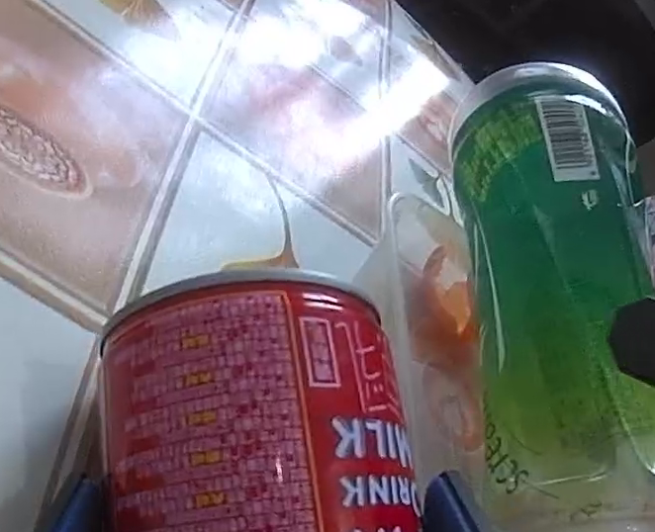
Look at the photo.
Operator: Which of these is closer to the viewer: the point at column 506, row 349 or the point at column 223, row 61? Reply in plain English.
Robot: Measured from the camera, the closer of the point at column 506, row 349 and the point at column 223, row 61 is the point at column 506, row 349.
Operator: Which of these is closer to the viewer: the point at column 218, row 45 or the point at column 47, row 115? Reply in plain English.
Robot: Measured from the camera, the closer of the point at column 218, row 45 and the point at column 47, row 115 is the point at column 47, row 115.
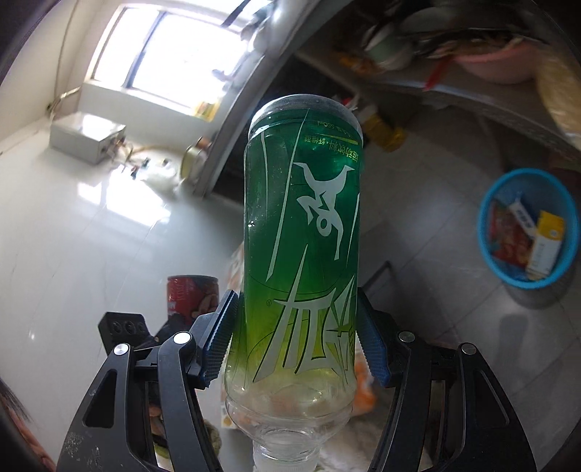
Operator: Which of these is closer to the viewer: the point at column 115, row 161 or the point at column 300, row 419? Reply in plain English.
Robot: Measured from the camera, the closer of the point at column 115, row 161 and the point at column 300, row 419 is the point at column 300, row 419.
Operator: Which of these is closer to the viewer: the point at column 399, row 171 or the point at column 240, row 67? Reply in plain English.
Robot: Measured from the camera, the closer of the point at column 399, row 171 and the point at column 240, row 67 is the point at column 399, row 171.
